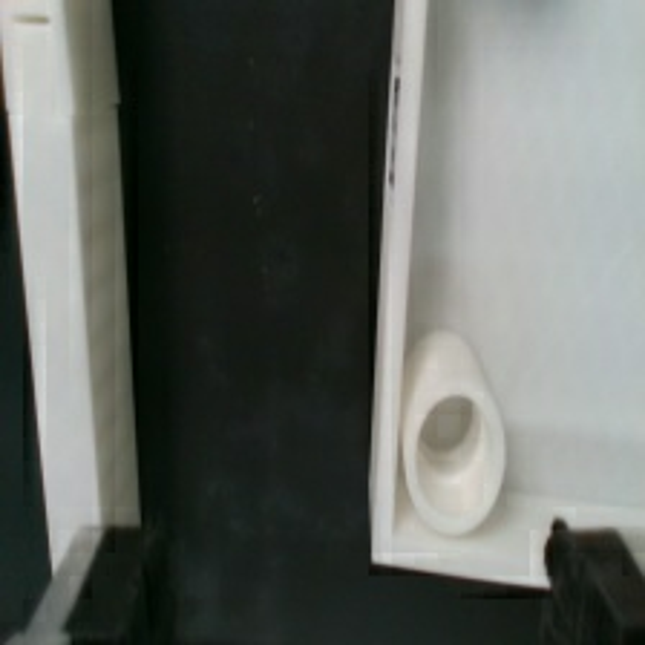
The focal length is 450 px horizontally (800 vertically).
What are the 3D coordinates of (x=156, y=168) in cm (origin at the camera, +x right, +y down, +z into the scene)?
(-6.3, -3.1, 16.9)

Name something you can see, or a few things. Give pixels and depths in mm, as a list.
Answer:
- round socket [447,433]: 175 mm
- white strip [59,260]: 149 mm

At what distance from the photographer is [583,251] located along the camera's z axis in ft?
0.540

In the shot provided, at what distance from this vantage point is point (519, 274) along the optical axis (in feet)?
0.548

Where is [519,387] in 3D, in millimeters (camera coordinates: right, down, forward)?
(74, 15, 174)

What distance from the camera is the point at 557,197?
0.162 metres

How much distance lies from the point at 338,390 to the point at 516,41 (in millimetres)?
94

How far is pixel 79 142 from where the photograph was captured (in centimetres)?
14.5

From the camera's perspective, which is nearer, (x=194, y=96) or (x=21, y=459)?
(x=194, y=96)

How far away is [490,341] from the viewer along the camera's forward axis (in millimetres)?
172

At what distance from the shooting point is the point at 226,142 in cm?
16.6

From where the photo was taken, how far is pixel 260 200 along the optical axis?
0.169 m

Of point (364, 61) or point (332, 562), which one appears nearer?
point (364, 61)

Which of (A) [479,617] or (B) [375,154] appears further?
(A) [479,617]

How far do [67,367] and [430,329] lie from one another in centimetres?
12.9

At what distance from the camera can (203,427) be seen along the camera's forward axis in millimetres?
186

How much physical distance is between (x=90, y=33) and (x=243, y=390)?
0.288 ft

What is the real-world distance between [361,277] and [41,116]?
109mm
